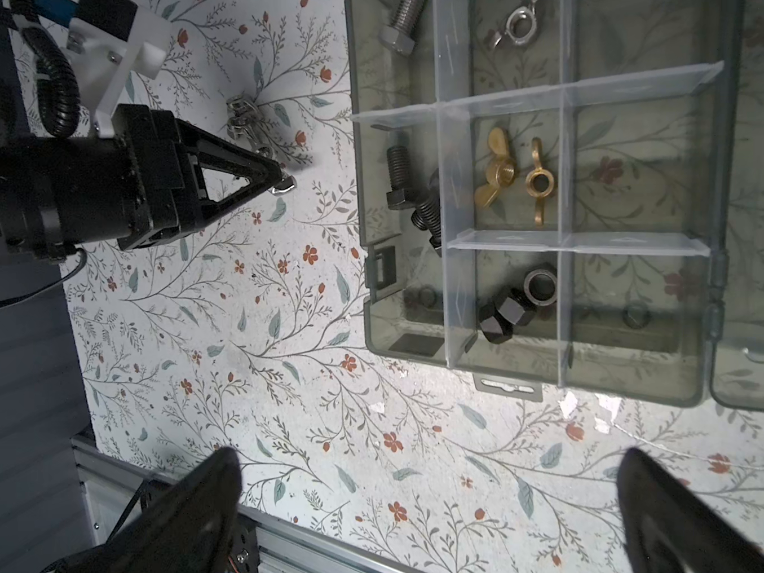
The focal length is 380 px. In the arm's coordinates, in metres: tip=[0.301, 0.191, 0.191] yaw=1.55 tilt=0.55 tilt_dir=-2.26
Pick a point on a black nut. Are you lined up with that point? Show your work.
Black nut: pixel (515, 306)
Going straight down, the gripper lands at: (539, 302)
Error right in the picture ≈ -0.014 m
Error up in the picture ≈ -0.002 m
Picture right, in the arm's axes = (cos(yaw), sin(yaw)) = (cos(1.55), sin(1.55)) = (0.021, 1.000)
Picture up, in the arm's axes = (-sin(yaw), cos(yaw)) = (-1.000, 0.021)
Move = error right · picture right + error up · picture up = -0.014 · (0.021, 1.000) + (-0.002) · (-1.000, 0.021) = (0.002, -0.014) m
Goal = tip + move = (0.301, 0.191) + (0.002, -0.014) = (0.303, 0.177) m
Length of the move = √(0.002² + (-0.014)²) = 0.014 m
Lined up (within 0.02 m)? 0.014 < 0.02, so yes
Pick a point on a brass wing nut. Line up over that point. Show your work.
Brass wing nut: pixel (541, 179)
Going straight down, the gripper lands at: (539, 302)
Error right in the picture ≈ -0.003 m
Error up in the picture ≈ 0.072 m
Picture right, in the arm's axes = (cos(yaw), sin(yaw)) = (cos(1.55), sin(1.55)) = (0.021, 1.000)
Picture up, in the arm's axes = (-sin(yaw), cos(yaw)) = (-1.000, 0.021)
Move = error right · picture right + error up · picture up = -0.003 · (0.021, 1.000) + 0.072 · (-1.000, 0.021) = (-0.072, -0.001) m
Goal = tip + move = (0.301, 0.191) + (-0.072, -0.001) = (0.229, 0.190) m
Length of the move = √((-0.072)² + (-0.001)²) = 0.072 m
Lined up to begin with (within 0.02 m)? 0.072 ≥ 0.02, so no
